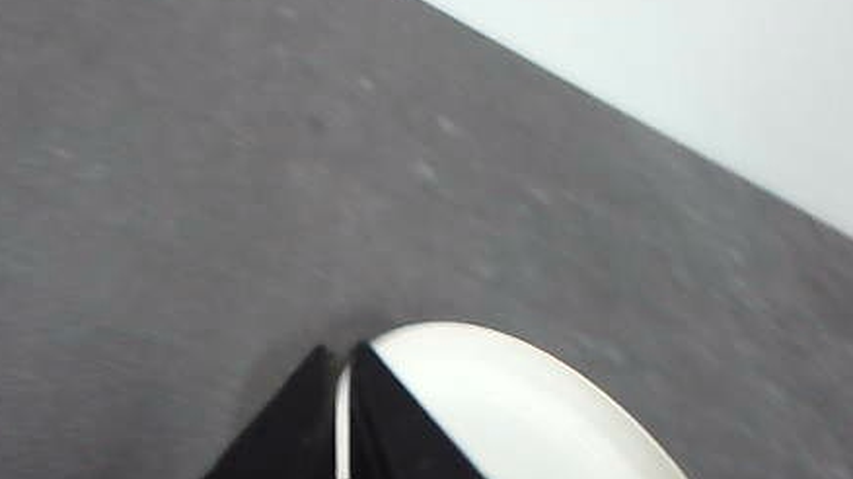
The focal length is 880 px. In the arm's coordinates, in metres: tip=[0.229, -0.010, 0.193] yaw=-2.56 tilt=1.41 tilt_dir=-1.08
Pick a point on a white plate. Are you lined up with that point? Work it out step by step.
White plate: pixel (538, 429)
Where the gripper would land if it went straight down: below the picture
Offset right in the picture ≈ 0.184 m
Offset up in the picture ≈ 0.193 m
Picture right, in the arm's axes = (cos(yaw), sin(yaw)) = (cos(-2.56), sin(-2.56)) = (-0.836, -0.549)
Picture up, in the arm's axes = (-sin(yaw), cos(yaw)) = (0.549, -0.836)
Move = offset right · picture right + offset up · picture up = 0.184 · (-0.836, -0.549) + 0.193 · (0.549, -0.836) = (-0.048, -0.262) m
Target = tip + move = (0.229, -0.010) + (-0.048, -0.262) = (0.181, -0.272) m
Distance to move = √((-0.048)² + (-0.262)²) = 0.266 m
Lined up (within 0.02 m)? 0.266 ≥ 0.02, so no
